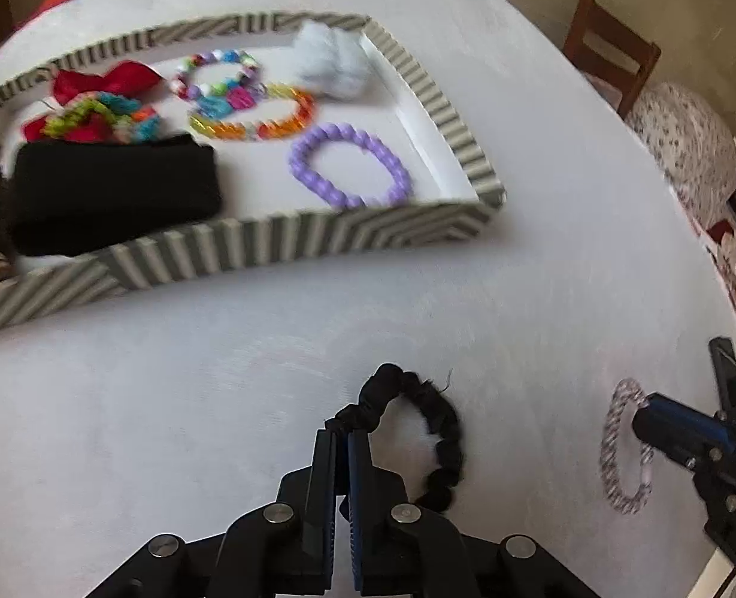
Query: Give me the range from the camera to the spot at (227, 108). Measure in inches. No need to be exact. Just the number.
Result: 8
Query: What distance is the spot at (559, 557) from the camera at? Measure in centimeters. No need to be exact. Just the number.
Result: 13
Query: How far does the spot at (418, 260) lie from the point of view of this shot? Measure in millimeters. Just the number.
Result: 184
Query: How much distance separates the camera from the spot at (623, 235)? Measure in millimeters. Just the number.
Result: 260
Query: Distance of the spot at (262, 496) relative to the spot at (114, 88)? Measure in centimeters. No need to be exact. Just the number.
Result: 26
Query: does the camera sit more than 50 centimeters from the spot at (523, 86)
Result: no
